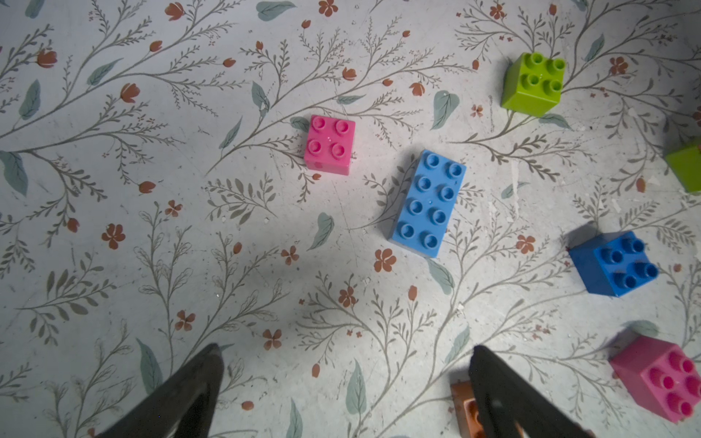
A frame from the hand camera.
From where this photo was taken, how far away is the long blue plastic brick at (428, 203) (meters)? About 0.164 meters.
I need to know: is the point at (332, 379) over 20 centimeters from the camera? No.
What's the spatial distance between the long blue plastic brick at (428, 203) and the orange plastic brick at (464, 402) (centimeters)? About 11.7 centimeters.
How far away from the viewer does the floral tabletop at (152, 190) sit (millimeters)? About 183 millimeters.
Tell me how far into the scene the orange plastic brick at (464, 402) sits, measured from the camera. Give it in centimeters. About 15.0 centimeters.
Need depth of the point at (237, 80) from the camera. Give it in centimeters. About 19.6 centimeters.
